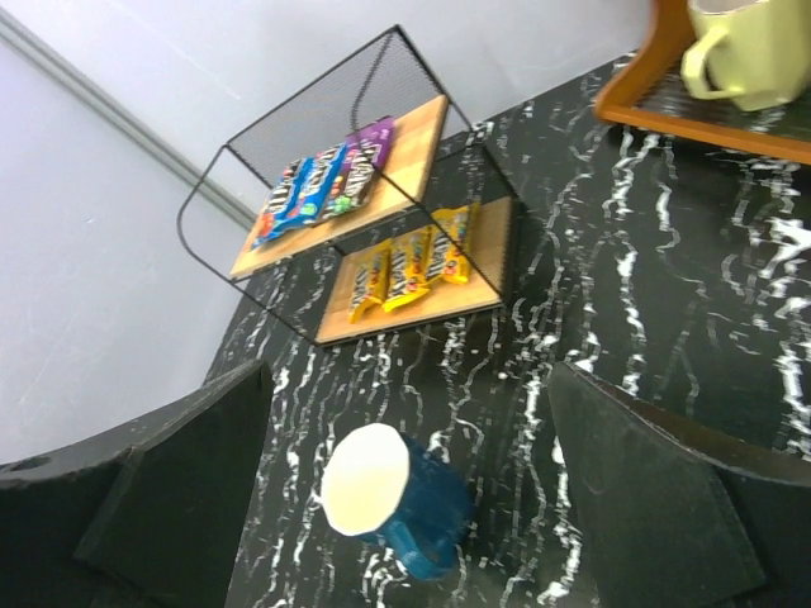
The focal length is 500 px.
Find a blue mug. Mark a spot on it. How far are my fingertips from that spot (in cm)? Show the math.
Where the fingertips would meet: pixel (404, 374), depth ~ 14.9 cm
Blue mug: pixel (389, 494), depth ~ 34.4 cm
Forward = object depth - fingertip depth = 34.4 - 14.9 = 19.5 cm
Right of the fingertips ~ -1.3 cm
Down from the fingertips ~ 10.9 cm
Distance = sqrt(forward**2 + right**2 + down**2) = sqrt(19.5**2 + (-1.3)**2 + 10.9**2) = 22.4 cm
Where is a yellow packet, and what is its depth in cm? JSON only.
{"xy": [373, 269], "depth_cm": 65.4}
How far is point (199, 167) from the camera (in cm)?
97.4
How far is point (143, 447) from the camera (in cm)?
7.8
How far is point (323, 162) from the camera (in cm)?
53.9
